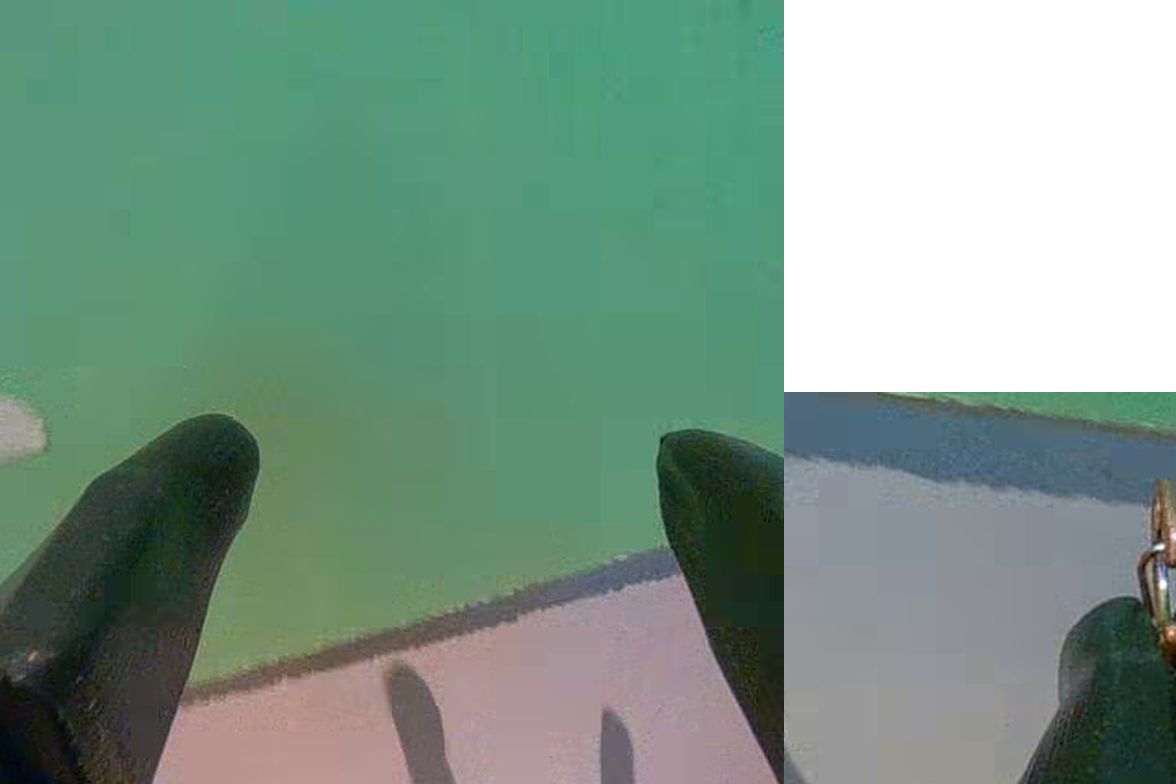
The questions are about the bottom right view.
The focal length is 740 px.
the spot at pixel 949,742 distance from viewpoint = 39 cm
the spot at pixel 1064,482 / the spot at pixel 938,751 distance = 20 cm
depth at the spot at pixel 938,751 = 40 cm
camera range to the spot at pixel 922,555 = 29 cm
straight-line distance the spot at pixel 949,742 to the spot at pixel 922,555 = 13 cm
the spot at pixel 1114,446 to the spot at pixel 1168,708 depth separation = 17 cm
